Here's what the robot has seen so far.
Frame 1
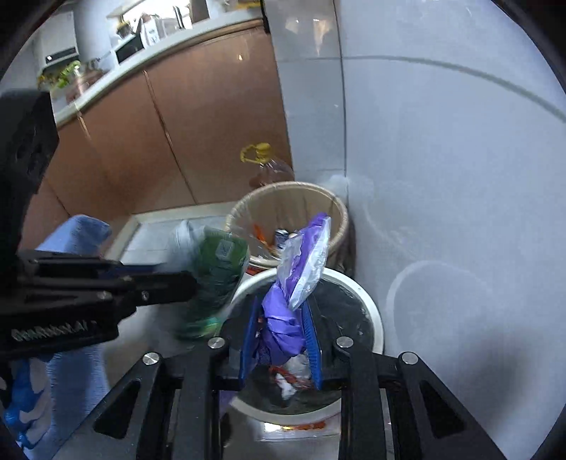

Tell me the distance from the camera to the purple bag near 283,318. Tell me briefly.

Approximately 0.106 metres.

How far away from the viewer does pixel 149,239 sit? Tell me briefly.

About 0.955 metres.

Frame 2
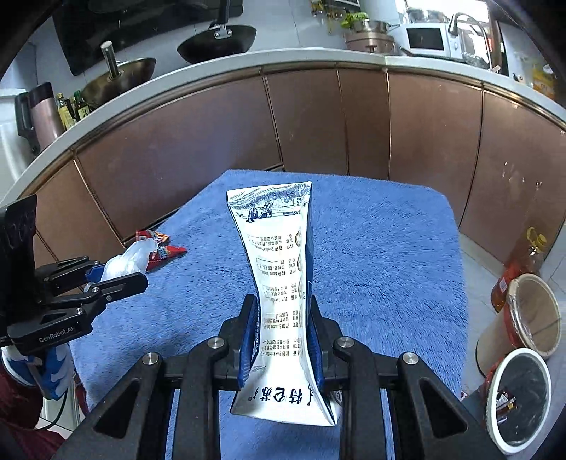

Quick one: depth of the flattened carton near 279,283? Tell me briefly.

About 0.095 metres.

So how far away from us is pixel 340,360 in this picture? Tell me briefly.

Maybe 0.072 metres.

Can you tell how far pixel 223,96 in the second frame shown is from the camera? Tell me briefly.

0.477 metres.

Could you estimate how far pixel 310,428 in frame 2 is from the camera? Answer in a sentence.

Pixel 310,428 in frame 2 sits about 0.143 metres away.

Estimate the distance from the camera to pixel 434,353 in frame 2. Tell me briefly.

Approximately 0.162 metres.

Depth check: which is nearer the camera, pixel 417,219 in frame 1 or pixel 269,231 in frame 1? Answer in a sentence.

Pixel 417,219 in frame 1 is closer to the camera.

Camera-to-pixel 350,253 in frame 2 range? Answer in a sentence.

Its depth is about 0.291 metres.

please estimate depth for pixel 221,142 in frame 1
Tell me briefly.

0.683 metres or so.

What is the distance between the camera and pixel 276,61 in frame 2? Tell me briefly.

Looks like 0.469 metres.

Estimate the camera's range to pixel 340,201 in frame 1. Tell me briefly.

Roughly 0.491 metres from the viewpoint.

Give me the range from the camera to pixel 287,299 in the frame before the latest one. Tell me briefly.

0.117 metres, roughly.

